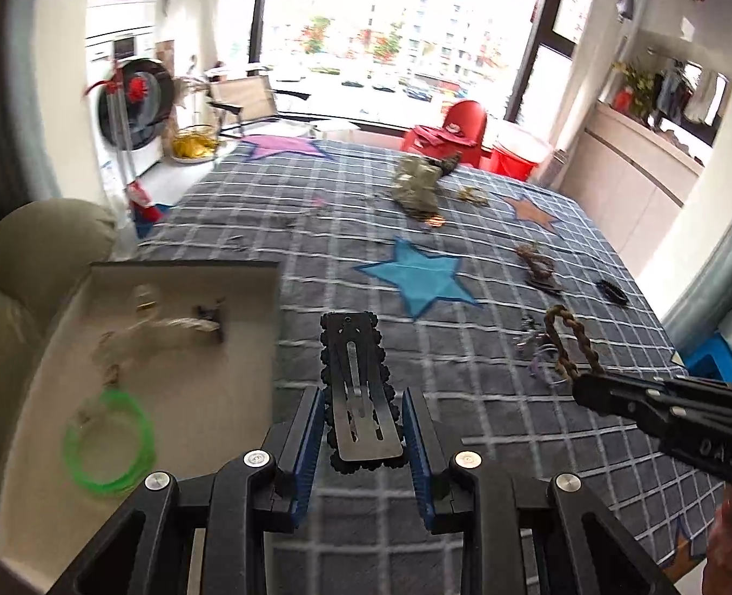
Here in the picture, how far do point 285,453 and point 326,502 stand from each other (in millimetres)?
134

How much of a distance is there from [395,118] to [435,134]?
1.815 ft

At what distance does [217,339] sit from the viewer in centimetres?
24.4

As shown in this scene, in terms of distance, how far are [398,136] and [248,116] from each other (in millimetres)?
971

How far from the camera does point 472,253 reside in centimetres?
40.5

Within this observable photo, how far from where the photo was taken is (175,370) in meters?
0.221

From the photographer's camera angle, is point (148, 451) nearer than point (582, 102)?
Yes

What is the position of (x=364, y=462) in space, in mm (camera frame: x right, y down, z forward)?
(0, 59, 108)

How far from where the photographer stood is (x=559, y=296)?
14.91 inches

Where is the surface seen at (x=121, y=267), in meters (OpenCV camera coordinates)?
(-0.231, -0.031, 0.255)

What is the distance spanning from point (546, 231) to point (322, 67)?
1951 millimetres

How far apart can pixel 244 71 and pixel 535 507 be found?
2.089 metres

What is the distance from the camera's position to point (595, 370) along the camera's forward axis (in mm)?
158

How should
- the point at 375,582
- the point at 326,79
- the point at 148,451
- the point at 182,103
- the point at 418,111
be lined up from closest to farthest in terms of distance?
the point at 375,582 → the point at 148,451 → the point at 182,103 → the point at 326,79 → the point at 418,111

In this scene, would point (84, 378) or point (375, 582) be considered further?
point (84, 378)

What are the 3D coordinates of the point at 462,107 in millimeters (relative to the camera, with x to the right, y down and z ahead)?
(553, -1097, 1648)

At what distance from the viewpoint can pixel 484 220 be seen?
47.9cm

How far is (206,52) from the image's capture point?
4.632 ft

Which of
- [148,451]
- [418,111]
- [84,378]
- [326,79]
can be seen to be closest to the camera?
[148,451]

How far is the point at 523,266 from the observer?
1.344ft

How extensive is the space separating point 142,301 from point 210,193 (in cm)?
24.0

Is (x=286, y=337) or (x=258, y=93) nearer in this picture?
(x=286, y=337)

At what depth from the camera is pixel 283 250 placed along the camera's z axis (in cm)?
34.8
